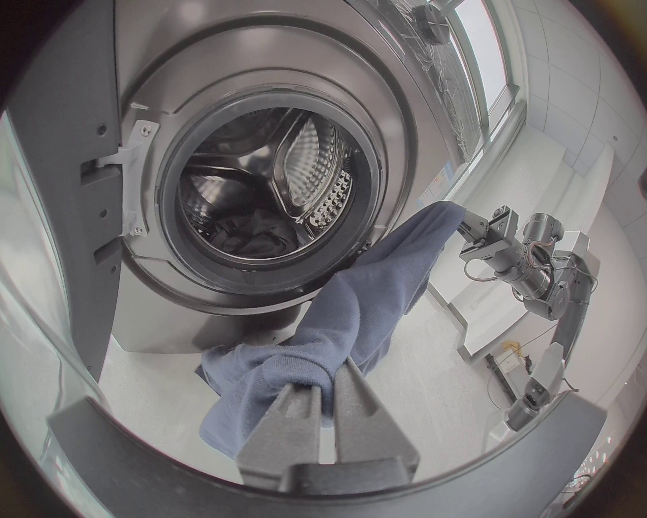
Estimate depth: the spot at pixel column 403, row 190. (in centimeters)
Around 29.5 centimeters

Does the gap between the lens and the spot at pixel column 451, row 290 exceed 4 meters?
Nope

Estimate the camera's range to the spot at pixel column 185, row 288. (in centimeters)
Around 24.2 centimeters

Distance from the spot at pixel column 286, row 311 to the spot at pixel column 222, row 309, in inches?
Around 6.2 inches

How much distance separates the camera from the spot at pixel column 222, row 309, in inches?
Around 12.3 inches

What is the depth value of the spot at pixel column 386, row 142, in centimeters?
Around 21.4 centimeters

